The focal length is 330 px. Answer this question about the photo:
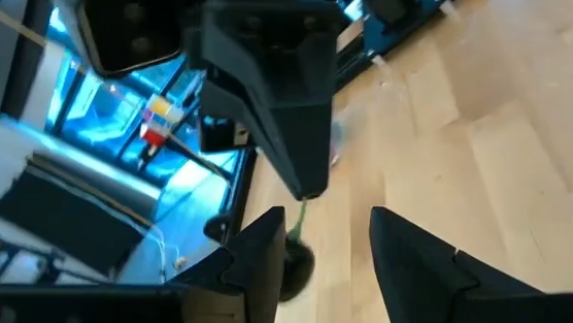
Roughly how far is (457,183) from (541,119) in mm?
79

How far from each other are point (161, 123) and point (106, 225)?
226.4cm

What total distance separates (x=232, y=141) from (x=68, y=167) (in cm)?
459.2

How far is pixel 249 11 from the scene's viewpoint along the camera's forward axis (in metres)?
0.135

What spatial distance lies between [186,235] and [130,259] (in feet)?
4.024

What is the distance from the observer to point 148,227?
4.142m

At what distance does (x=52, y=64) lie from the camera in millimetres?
3428

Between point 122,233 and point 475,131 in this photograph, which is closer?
point 475,131

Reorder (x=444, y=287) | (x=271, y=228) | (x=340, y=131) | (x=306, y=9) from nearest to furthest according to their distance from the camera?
(x=444, y=287)
(x=271, y=228)
(x=306, y=9)
(x=340, y=131)

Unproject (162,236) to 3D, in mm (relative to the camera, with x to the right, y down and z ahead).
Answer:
(-1375, 837, 3752)

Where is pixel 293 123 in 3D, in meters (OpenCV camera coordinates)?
(0.003, -0.015, 0.136)

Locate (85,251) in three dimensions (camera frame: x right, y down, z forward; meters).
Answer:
(-2.182, 0.974, 3.677)

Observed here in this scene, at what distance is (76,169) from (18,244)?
169.2 centimetres

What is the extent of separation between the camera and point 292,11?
0.137 meters

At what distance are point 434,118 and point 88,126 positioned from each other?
439.1 centimetres

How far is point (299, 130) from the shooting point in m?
0.136

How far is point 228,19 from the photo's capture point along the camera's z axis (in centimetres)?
13.7

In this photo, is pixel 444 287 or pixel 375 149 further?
pixel 375 149

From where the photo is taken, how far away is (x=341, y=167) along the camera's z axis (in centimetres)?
42.6

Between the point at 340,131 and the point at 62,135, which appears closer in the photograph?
the point at 340,131

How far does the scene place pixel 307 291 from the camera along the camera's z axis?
1.177ft

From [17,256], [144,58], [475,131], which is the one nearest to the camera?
[144,58]

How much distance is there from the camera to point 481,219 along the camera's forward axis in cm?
24.6
